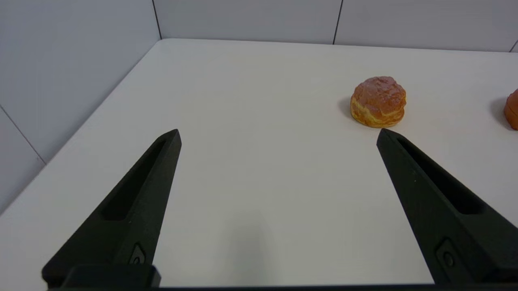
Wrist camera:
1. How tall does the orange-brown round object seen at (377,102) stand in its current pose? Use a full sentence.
In this pose, the height of the orange-brown round object seen at (377,102) is 5.7 cm.
